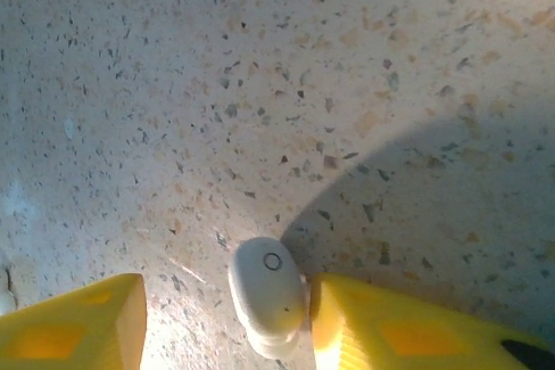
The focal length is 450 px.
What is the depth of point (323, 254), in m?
0.098
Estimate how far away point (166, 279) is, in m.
0.138
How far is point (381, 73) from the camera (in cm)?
8.4
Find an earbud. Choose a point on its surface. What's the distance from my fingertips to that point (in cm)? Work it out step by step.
Where the fingertips would meet: at (227, 296), depth ~ 9.3 cm
Earbud: at (267, 290), depth ~ 9.3 cm
Forward = object depth - fingertip depth = 9.3 - 9.3 = 0.0 cm
Right of the fingertips ~ 0.8 cm
Down from the fingertips ~ -0.1 cm
Straight-line distance = sqrt(forward**2 + right**2 + down**2) = sqrt(0.0**2 + 0.8**2 + (-0.1)**2) = 0.8 cm
